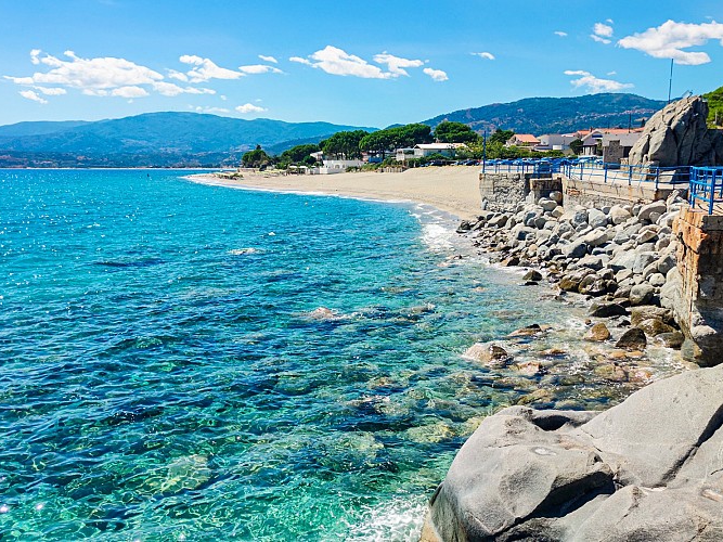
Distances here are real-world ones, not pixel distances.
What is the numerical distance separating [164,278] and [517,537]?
22.3 m

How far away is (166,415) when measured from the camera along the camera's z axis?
11.5m

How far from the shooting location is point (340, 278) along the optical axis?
965 inches

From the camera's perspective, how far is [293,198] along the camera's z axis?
76392 millimetres

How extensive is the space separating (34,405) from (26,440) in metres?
1.56

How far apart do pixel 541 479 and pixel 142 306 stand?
1690 cm

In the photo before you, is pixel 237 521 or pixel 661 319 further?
pixel 661 319

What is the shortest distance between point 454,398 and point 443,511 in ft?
15.9

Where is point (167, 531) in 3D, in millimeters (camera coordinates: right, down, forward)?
(-2576, 3464, 8088)

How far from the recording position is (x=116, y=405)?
12.0 m

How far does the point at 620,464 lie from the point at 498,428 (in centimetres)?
138

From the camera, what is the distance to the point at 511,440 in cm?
683

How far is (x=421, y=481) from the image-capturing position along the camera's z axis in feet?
29.4

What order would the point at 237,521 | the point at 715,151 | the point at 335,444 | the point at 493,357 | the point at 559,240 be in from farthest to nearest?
the point at 715,151 → the point at 559,240 → the point at 493,357 → the point at 335,444 → the point at 237,521

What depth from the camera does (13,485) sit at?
9.34 m

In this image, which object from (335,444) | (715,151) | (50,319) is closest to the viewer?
(335,444)

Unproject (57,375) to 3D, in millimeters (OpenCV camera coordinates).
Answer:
(-6844, 2361, 13771)

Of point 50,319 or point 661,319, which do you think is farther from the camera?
point 50,319

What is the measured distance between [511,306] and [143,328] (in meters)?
10.9

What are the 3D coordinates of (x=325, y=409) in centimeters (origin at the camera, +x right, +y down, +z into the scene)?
(-68, 266, 1164)

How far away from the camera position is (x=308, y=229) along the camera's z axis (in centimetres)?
4319

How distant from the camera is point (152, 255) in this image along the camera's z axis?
1287 inches
